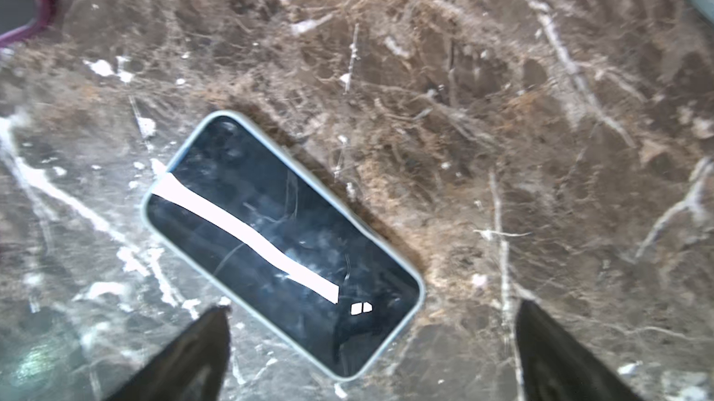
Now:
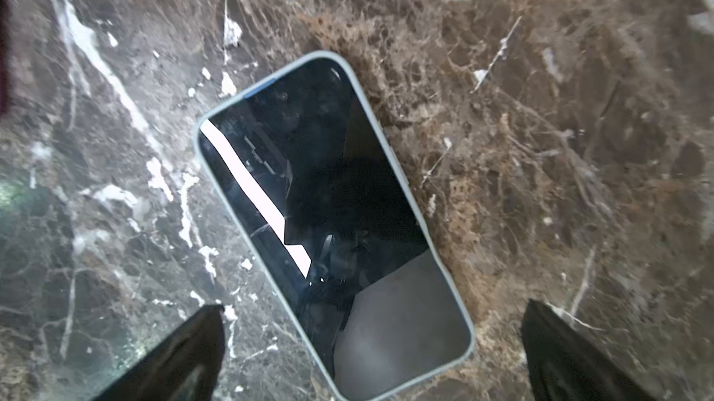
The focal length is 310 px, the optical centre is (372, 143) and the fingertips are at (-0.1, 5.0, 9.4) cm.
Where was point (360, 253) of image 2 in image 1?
[303, 252]
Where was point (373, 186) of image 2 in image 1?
[292, 196]
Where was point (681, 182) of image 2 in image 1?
[535, 91]
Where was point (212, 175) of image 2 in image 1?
[168, 241]
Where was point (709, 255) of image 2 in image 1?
[584, 138]
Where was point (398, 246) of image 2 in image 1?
[331, 235]
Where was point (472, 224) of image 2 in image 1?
[388, 193]
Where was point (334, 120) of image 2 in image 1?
[242, 159]
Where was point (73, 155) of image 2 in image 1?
[59, 272]
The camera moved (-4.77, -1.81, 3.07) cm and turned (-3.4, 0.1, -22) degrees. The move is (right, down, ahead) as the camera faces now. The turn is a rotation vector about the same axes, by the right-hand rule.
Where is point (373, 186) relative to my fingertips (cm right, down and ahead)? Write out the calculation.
Match in image 1: (292, 196)
Lens distortion: small
With the camera's turn undone = (292, 196) rotated by (3.4, -0.1, 22) degrees = (281, 144)
Parallax in x = 281 - 373 = -92 px
Pixels from centre = 281 - 372 = -91 px
Depth = (focal length * move right - pixels from centre * move ahead) / parallax = (310 * (-4.77) - (-91) * 3.07) / (-92) = (-1478.7 - (-279.37)) / (-92) = -1199.33 / (-92) = 13.0 cm
Right of the camera = (x - centre x) * depth / focal length = (373 - 372) * 13.0 / 310 = 0.0 cm
Down from the camera = (y - centre y) * depth / focal length = (186 - 143) * 13.0 / 310 = 1.8 cm
From the fingertips = (right, down, depth) - fingertips = (0.0, 1.8, 13.0) - (-0.1, 5.0, 9.4) = (0.1, -3.2, 3.6) cm
Between the fingers? no
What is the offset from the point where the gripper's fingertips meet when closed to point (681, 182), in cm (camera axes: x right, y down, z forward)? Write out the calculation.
Match in image 1: (535, 91)
Lens distortion: small
With the camera's turn undone = (535, 91) rotated by (3.4, -0.1, 22) degrees = (546, 138)
Parallax in x = 546 - 681 = -135 px
Pixels from centre = 546 - 372 = 174 px
Depth = (focal length * move right - pixels from centre * move ahead) / parallax = (310 * (-4.77) - 174 * 3.07) / (-135) = (-1478.7 - 534.18) / (-135) = -2012.88 / (-135) = 14.9 cm
Right of the camera: about 14.9 cm
Down from the camera: about 1.7 cm
From the fingertips = (right, down, depth) - fingertips = (14.9, 1.7, 14.9) - (-0.1, 5.0, 9.4) = (15.0, -3.3, 5.5) cm
Between the fingers? no
